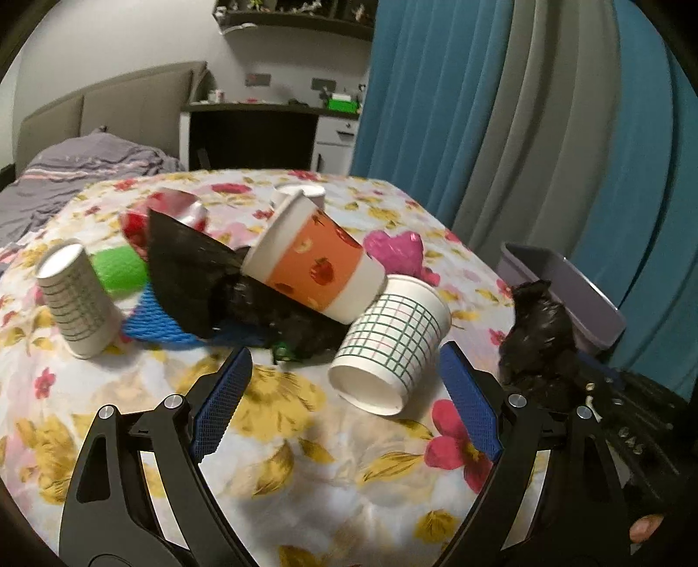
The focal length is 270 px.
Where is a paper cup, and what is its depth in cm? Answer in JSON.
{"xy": [384, 355], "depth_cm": 14.1}
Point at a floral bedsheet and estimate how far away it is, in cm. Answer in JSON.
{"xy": [316, 481], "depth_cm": 11.7}
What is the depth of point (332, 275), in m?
0.16
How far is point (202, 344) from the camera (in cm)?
17.7
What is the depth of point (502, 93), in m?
0.42
